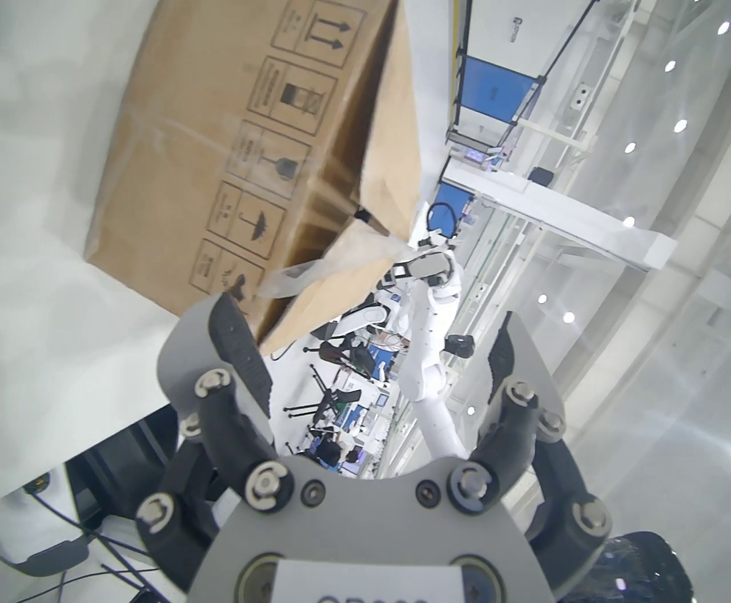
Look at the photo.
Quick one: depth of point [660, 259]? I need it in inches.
159.5 in.
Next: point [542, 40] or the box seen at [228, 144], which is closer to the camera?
The box seen at [228, 144].
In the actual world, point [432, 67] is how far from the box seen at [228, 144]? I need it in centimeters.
343.0 cm.
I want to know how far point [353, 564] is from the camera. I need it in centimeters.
4.6 cm.
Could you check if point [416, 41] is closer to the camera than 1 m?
Nope.
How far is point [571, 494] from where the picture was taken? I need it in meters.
0.063 m.
